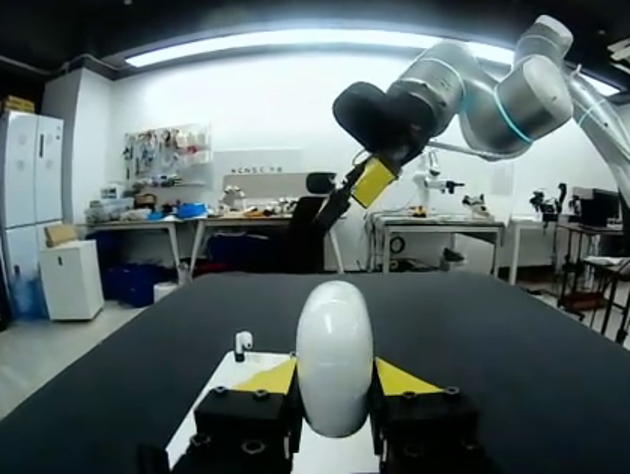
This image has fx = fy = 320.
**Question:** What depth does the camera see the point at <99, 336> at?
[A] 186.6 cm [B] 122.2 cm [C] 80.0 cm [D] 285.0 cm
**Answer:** [A] 186.6 cm

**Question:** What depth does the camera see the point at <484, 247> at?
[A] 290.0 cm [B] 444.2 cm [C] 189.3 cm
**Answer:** [A] 290.0 cm

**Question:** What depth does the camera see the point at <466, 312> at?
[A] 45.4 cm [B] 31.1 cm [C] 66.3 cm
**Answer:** [A] 45.4 cm

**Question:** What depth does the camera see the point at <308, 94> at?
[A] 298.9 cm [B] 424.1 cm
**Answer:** [A] 298.9 cm

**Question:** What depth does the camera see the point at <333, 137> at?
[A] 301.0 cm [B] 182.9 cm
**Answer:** [A] 301.0 cm

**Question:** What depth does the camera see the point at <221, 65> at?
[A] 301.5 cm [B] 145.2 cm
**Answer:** [A] 301.5 cm

